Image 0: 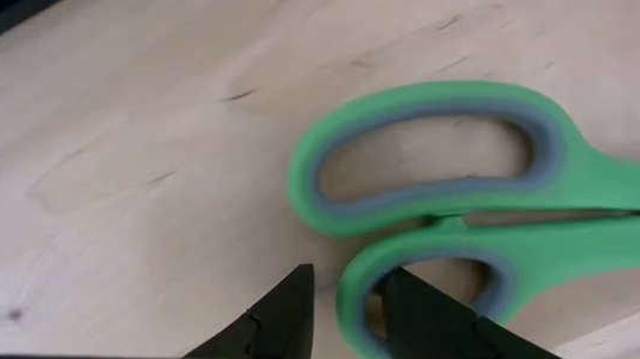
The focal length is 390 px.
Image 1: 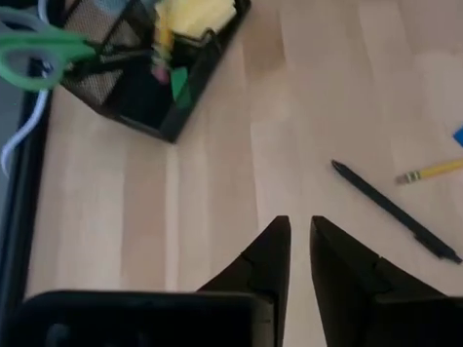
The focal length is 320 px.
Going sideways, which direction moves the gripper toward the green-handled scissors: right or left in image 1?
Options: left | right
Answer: left
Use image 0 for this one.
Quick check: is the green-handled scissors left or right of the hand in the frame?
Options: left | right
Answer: right
